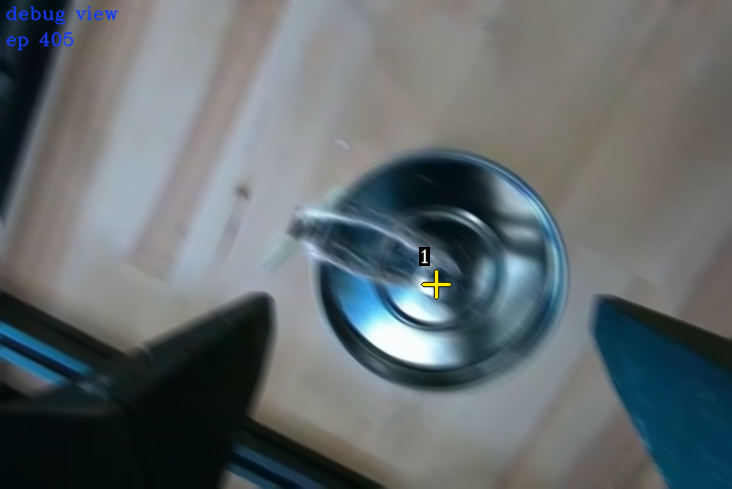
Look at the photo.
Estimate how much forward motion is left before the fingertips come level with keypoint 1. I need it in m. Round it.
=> About 0.02 metres
